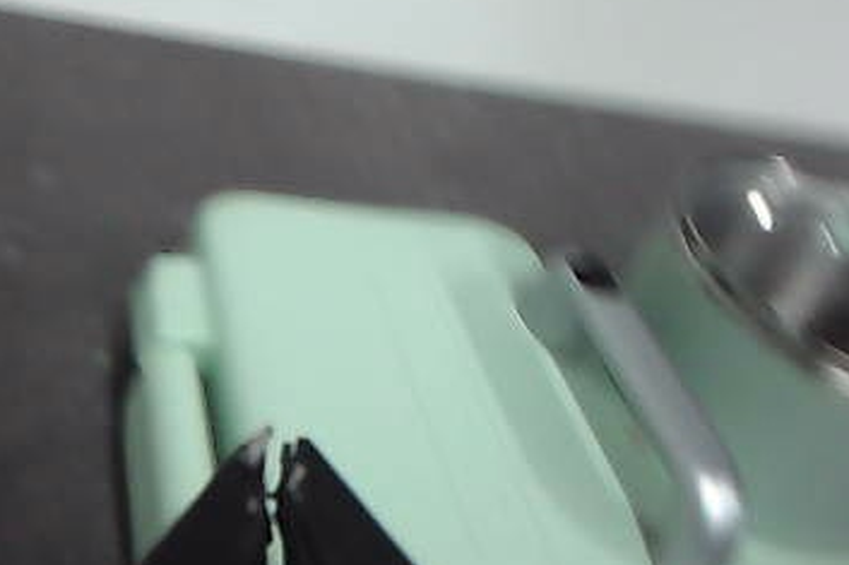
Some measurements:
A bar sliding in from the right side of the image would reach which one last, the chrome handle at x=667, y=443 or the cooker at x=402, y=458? the cooker
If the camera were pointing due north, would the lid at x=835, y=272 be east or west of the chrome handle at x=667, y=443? east
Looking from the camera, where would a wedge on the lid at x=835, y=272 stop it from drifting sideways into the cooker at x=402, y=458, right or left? left
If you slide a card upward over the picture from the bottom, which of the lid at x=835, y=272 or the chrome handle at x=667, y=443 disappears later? the lid
